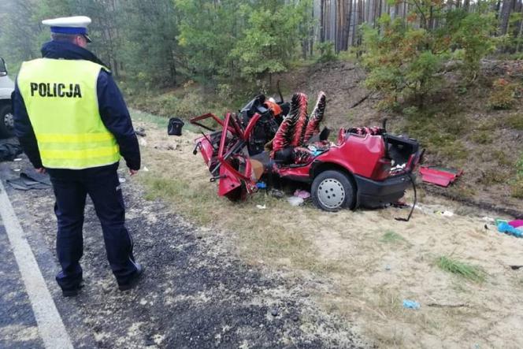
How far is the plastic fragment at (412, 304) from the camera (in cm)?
288.9
